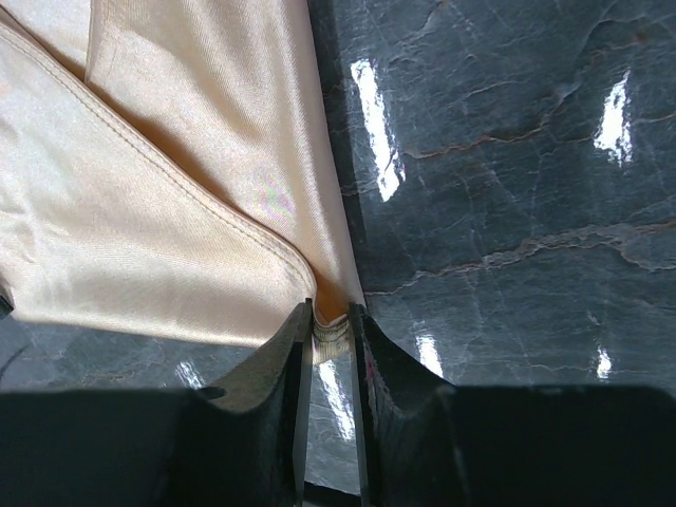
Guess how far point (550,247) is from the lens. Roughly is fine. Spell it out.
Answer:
Twelve centimetres
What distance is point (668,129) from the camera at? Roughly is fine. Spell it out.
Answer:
Ten centimetres
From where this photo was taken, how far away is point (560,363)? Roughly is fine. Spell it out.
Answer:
Fourteen centimetres
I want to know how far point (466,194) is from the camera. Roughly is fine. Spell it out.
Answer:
Twelve centimetres
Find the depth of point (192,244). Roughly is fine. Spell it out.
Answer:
Seventeen centimetres
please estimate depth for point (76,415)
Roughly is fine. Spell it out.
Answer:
Three centimetres
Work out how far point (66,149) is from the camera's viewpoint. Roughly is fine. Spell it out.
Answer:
Eighteen centimetres
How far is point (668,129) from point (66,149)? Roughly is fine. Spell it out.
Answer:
Twenty-two centimetres
